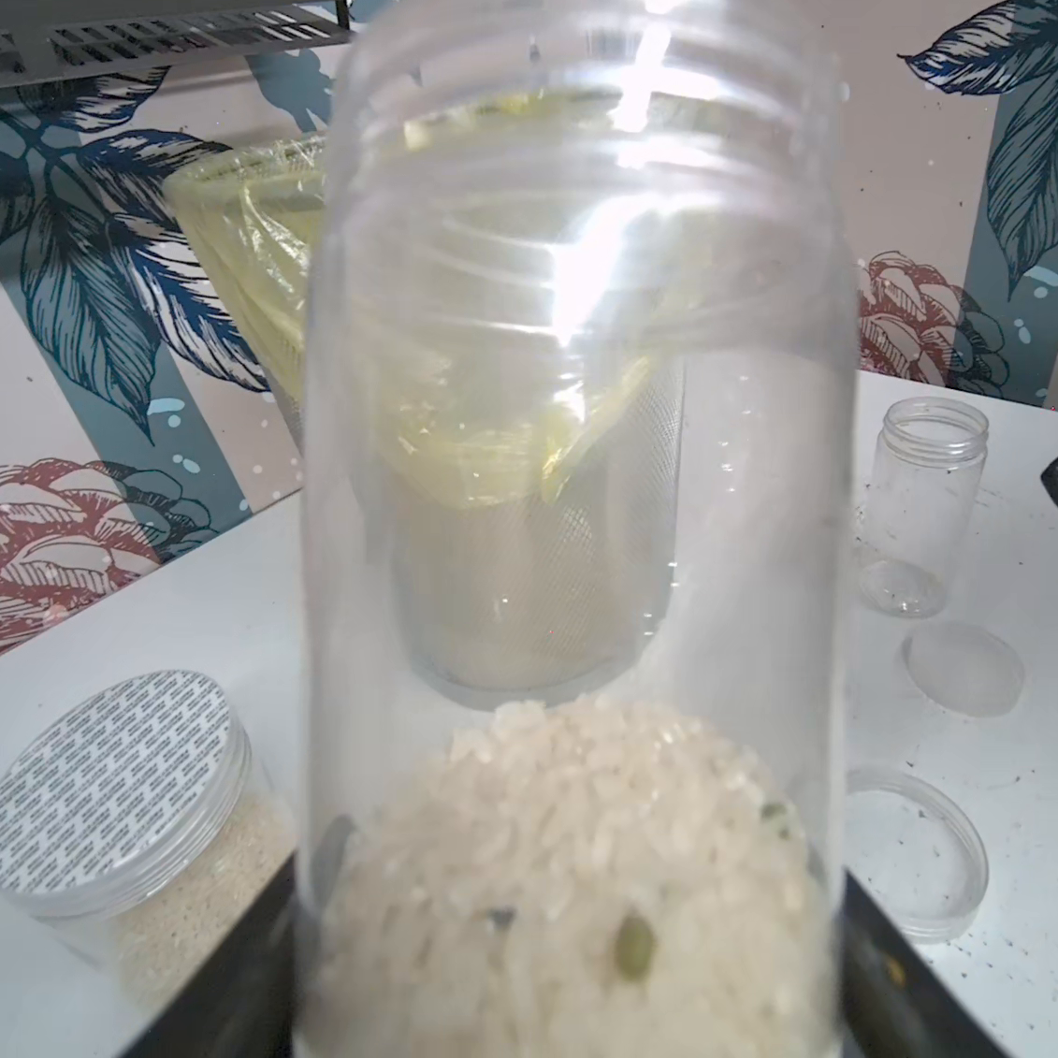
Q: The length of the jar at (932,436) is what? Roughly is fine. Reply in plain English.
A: Approximately 130 mm.
